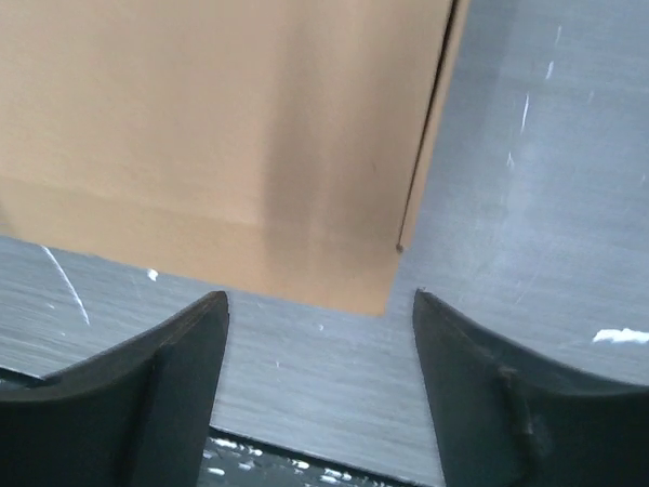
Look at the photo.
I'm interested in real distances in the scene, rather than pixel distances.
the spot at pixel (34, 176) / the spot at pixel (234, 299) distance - 14 cm
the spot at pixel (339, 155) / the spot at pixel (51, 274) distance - 25 cm
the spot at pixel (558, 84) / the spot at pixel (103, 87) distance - 24 cm
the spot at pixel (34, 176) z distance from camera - 22 cm
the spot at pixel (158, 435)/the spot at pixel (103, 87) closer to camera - the spot at pixel (158, 435)
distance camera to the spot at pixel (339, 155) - 20 cm
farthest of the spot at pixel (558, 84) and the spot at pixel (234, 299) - the spot at pixel (234, 299)
